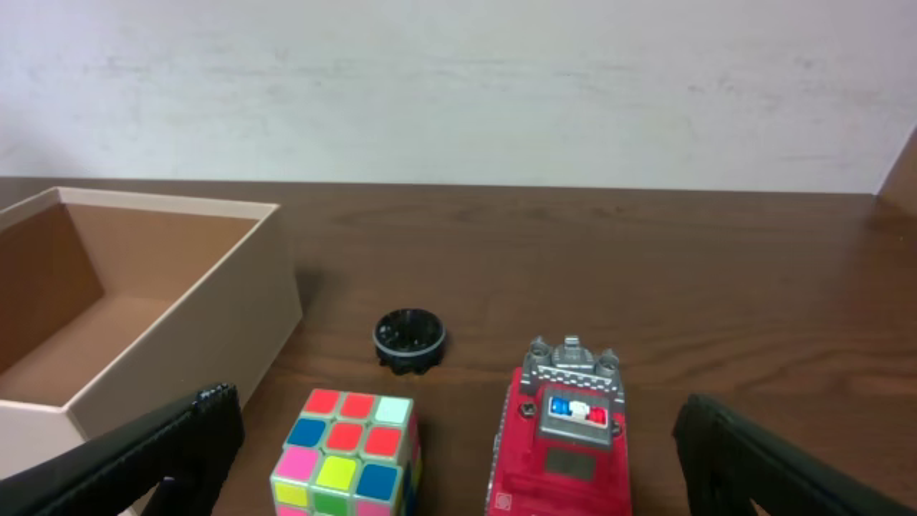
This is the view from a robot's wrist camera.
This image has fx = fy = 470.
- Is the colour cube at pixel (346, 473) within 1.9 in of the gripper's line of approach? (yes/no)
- no
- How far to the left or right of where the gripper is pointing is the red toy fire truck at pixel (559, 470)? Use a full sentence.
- The arm's lateral step to align the jaws with the red toy fire truck at pixel (559, 470) is 1.9 in to the right.
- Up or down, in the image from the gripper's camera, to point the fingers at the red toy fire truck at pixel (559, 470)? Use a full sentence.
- For the jaws to point directly at the red toy fire truck at pixel (559, 470), the camera frame direction is down.
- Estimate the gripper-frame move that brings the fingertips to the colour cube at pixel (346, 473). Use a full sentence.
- Measured from the fingertips in the gripper's own frame, the colour cube at pixel (346, 473) lies 1.9 in to the left, 3.9 in down and 2.9 in forward.
